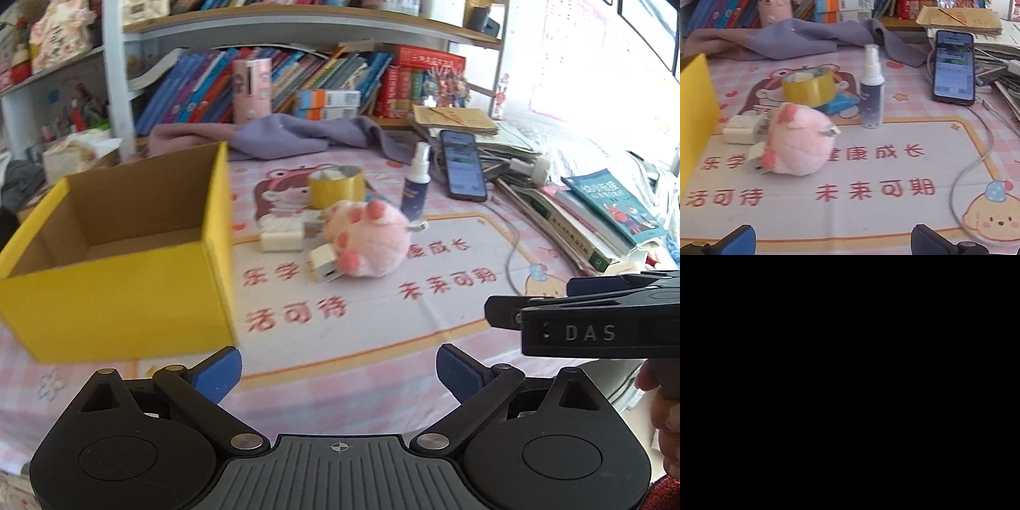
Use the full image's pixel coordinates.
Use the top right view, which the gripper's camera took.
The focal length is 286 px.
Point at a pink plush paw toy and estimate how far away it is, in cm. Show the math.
Position in the image: (797, 143)
Edges: (791, 175), (810, 107)
Apparent size = √((810 - 791)² + (175 - 107)²) = 71 px
Real size ≈ 7.7 cm
Depth = focal length · real size / apparent size = 286 · 7.7 / 71 = 31.0 cm
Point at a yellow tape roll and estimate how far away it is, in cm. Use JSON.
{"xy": [807, 89], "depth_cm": 40.0}
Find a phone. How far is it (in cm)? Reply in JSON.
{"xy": [952, 67], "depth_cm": 44.6}
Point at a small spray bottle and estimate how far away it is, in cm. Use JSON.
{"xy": [872, 89], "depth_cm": 35.5}
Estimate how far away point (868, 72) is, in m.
0.346
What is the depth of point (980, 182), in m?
0.309
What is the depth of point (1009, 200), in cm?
28.4
